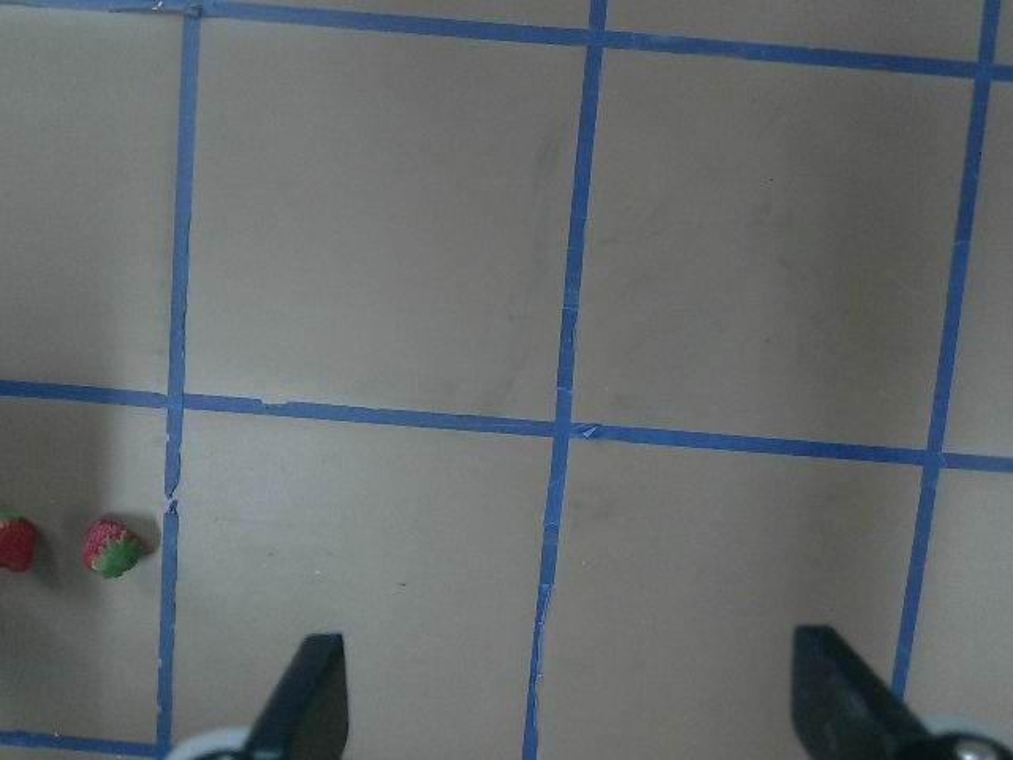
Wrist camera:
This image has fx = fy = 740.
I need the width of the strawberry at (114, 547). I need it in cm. 3.4 cm
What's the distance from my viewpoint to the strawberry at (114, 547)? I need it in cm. 44.8 cm
